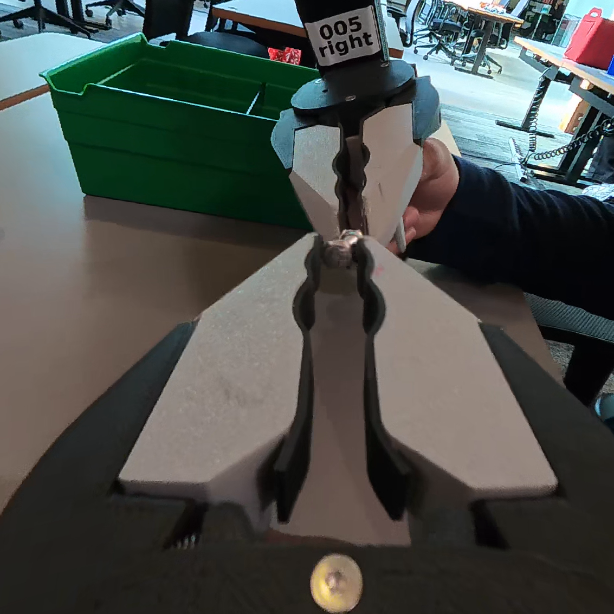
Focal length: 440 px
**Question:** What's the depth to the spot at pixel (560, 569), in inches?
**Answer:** Around 2.1 inches

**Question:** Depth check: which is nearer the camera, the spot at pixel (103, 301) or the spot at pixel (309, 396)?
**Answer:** The spot at pixel (309, 396)

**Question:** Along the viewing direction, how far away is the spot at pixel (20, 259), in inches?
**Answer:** Around 12.9 inches

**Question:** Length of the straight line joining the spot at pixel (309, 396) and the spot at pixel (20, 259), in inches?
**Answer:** Around 12.8 inches

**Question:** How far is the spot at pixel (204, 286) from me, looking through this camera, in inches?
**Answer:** Around 13.2 inches

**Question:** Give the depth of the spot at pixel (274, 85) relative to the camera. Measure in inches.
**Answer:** Around 19.9 inches

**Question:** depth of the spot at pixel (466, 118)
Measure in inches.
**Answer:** Around 148.6 inches

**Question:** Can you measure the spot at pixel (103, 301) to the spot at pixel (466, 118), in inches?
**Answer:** Around 165.3 inches

